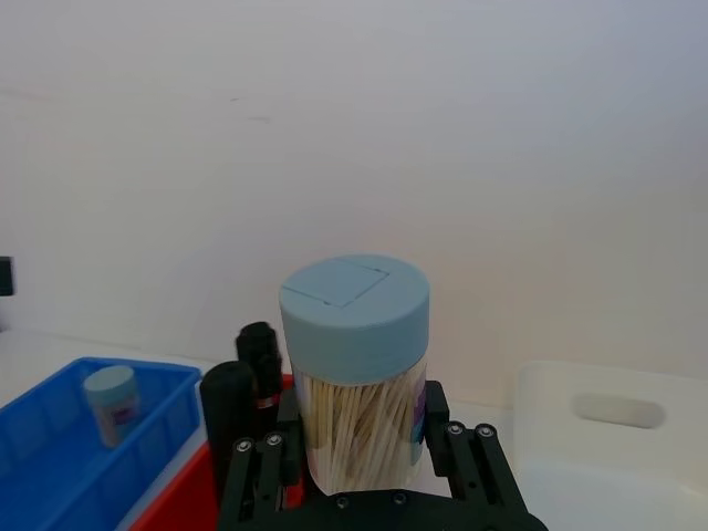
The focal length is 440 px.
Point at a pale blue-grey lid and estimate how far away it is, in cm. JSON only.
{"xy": [355, 310], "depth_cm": 12.0}
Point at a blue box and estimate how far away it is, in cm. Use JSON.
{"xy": [62, 481], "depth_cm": 45.2}
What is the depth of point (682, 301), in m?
0.413
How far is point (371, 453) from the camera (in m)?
0.135
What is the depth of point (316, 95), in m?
0.466
